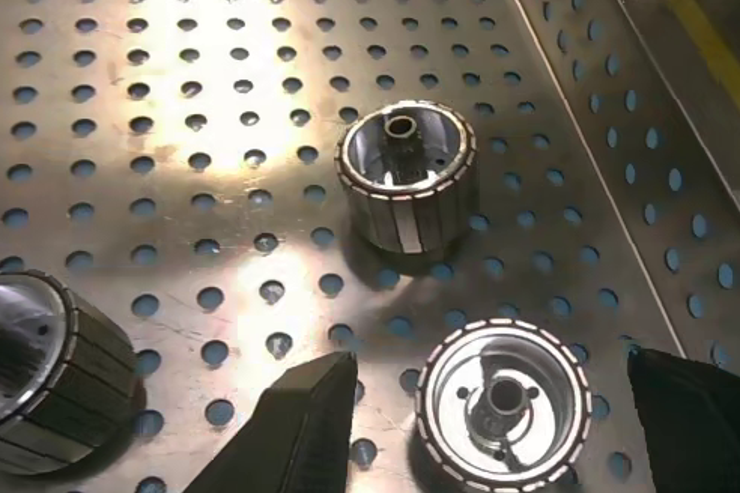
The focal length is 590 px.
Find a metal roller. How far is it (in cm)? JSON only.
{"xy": [408, 154], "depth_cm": 14.8}
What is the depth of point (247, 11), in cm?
19.5
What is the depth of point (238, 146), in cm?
16.9
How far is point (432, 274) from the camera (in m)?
0.16
